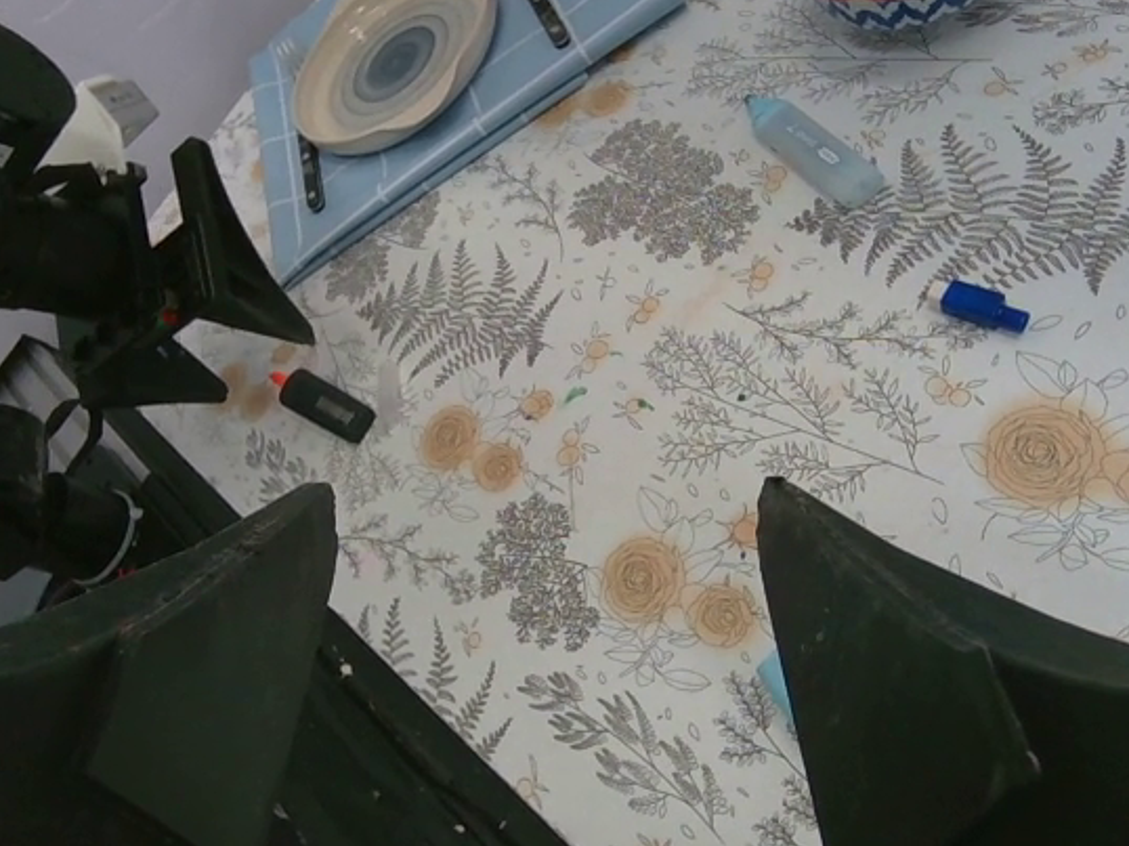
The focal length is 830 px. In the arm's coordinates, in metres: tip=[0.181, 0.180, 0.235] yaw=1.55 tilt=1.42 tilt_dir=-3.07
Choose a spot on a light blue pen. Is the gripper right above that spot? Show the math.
Light blue pen: at (813, 152)
Going straight down, the gripper lands at: (825, 695)
Offset right in the picture ≈ 0.038 m
Offset up in the picture ≈ 0.253 m
Picture right, in the arm's axes = (cos(yaw), sin(yaw)) = (cos(1.55), sin(1.55)) = (0.021, 1.000)
Picture up, in the arm's axes = (-sin(yaw), cos(yaw)) = (-1.000, 0.021)
Move = offset right * picture right + offset up * picture up = 0.038 * (0.021, 1.000) + 0.253 * (-1.000, 0.021) = (-0.252, 0.043) m
Target = tip + move = (0.181, 0.180) + (-0.252, 0.043) = (-0.071, 0.223) m
Distance to move = sqrt((-0.252)^2 + 0.043^2) = 0.256 m
Lined up (within 0.02 m)? 0.256 >= 0.02, so no
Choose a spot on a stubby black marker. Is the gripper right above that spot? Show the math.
Stubby black marker: at (305, 393)
Going straight down, the gripper lands at: (825, 695)
Offset right in the picture ≈ -0.285 m
Offset up in the picture ≈ 0.198 m
Picture right, in the arm's axes = (cos(yaw), sin(yaw)) = (cos(1.55), sin(1.55)) = (0.021, 1.000)
Picture up, in the arm's axes = (-sin(yaw), cos(yaw)) = (-1.000, 0.021)
Move = offset right * picture right + offset up * picture up = -0.285 * (0.021, 1.000) + 0.198 * (-1.000, 0.021) = (-0.204, -0.281) m
Target = tip + move = (0.181, 0.180) + (-0.204, -0.281) = (-0.023, -0.101) m
Distance to move = sqrt((-0.204)^2 + (-0.281)^2) = 0.347 m
Lined up (within 0.02 m)? 0.347 >= 0.02, so no
